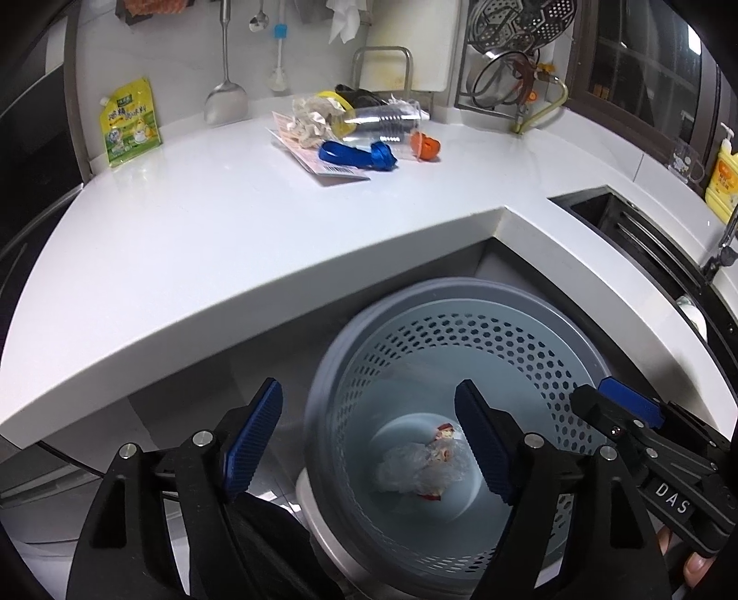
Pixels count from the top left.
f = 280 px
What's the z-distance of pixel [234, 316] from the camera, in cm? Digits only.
14.2
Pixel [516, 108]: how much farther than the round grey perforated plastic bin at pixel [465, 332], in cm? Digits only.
25.5
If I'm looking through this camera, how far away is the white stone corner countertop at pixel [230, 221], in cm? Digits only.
18.2
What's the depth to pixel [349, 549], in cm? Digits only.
11.6
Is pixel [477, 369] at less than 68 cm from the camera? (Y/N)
Y
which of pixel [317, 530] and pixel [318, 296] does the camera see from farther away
pixel [317, 530]
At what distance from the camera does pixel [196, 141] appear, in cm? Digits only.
37.0
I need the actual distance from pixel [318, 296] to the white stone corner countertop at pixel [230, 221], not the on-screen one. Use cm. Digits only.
9.0
